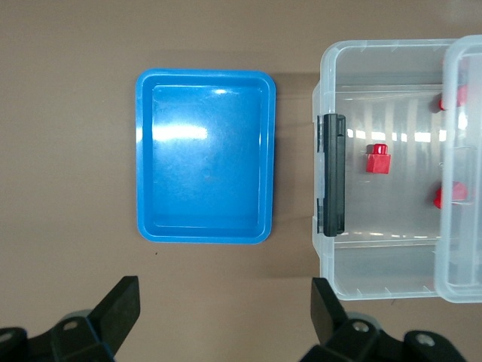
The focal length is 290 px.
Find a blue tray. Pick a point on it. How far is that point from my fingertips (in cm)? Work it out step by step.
Where the fingertips would meet: at (225, 294), depth ≈ 16.4 cm
Blue tray: at (205, 122), depth ≈ 58.1 cm
Forward = object depth - fingertip depth = 58.1 - 16.4 = 41.7 cm
Right of the fingertips ≈ -6.5 cm
Down from the fingertips ≈ -18.5 cm
Distance = sqrt(forward^2 + right^2 + down^2) = sqrt(41.7^2 + (-6.5)^2 + (-18.5)^2) = 46.1 cm
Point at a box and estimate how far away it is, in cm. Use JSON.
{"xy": [385, 244], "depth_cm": 61.4}
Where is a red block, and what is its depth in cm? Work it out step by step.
Pixel: (379, 160)
Edge pixels: (377, 172), (380, 143)
Size in pixels = sqrt((380 - 377)^2 + (172 - 143)^2) = 29 px
Physical size ≈ 5.6 cm
Depth = focal length * physical size / size in pixels = 290 * 5.6 / 29 = 56.0 cm
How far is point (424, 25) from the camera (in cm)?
57.3
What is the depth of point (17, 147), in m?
0.578
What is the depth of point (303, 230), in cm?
61.1
